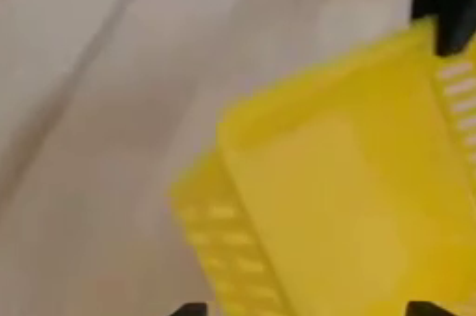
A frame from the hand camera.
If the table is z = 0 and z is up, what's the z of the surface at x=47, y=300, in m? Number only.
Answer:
0.000
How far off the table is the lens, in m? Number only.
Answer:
0.234
